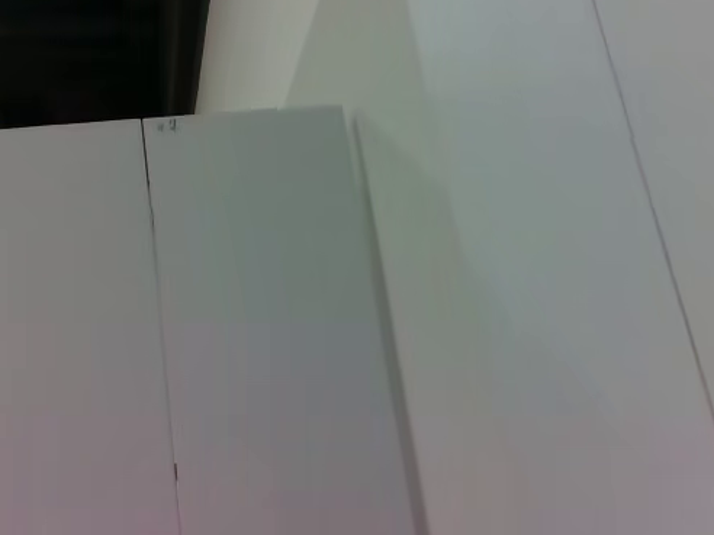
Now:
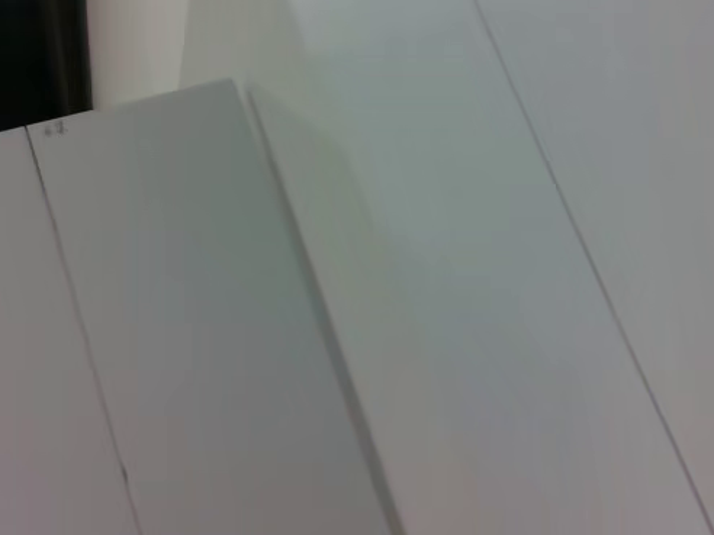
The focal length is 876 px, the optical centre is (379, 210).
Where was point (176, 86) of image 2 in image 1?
[282, 104]
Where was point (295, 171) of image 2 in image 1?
[388, 202]
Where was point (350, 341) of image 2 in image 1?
[415, 377]
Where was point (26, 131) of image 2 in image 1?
[141, 123]
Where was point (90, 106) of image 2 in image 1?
[192, 112]
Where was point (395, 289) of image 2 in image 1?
[473, 332]
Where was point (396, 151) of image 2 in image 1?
[500, 196]
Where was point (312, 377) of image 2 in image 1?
[370, 407]
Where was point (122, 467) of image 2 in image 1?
[173, 460]
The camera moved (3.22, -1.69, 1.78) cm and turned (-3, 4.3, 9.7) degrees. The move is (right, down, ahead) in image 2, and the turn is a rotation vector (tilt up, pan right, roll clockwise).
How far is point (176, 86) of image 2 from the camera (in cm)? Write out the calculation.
Same point in image 1: (282, 104)
Lens distortion: small
Without the rotation = (282, 104) rotated by (3, -4.3, -9.7) degrees = (193, 80)
Parallax in x = 193 - 176 = 17 px
Pixels from centre = 193 - 379 = -186 px
Depth = (focal length * move right - pixels from centre * move ahead) / parallax = (876 * 3.22 - (-186) * 1.78) / 17 = (2820.72 - (-331.08)) / 17 = 3151.8 / 17 = 185.4 cm
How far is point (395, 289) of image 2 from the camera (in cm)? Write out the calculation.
Same point in image 1: (473, 332)
Lens distortion: small
Without the rotation = (473, 332) rotated by (3, -4.3, -9.7) degrees = (422, 273)
Parallax in x = 422 - 395 = 27 px
Pixels from centre = 422 - 379 = 43 px
Depth = (focal length * move right - pixels from centre * move ahead) / parallax = (876 * 3.22 - 43 * 1.78) / 27 = (2820.72 - 76.54) / 27 = 2744.18 / 27 = 101.6 cm
